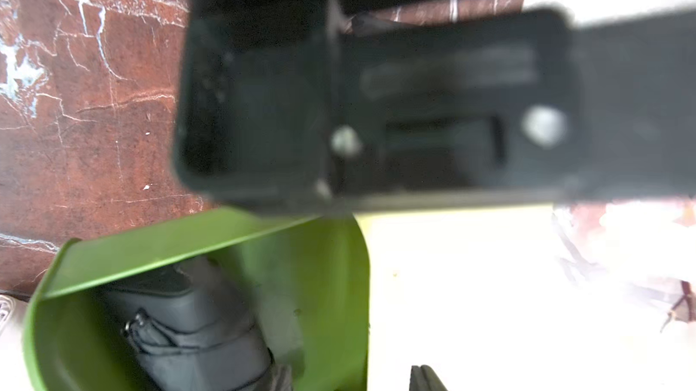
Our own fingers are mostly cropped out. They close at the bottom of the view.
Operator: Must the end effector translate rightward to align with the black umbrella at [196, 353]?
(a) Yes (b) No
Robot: b
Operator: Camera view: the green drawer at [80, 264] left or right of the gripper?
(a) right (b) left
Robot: b
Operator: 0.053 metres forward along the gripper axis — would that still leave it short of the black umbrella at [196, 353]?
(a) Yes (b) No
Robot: b
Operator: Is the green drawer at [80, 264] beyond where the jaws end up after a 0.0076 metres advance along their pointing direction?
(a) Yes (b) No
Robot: a
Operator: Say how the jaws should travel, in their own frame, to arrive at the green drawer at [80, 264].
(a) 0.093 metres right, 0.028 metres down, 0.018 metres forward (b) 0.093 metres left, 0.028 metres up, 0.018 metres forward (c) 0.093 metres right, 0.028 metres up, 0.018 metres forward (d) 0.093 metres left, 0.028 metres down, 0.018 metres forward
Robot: b
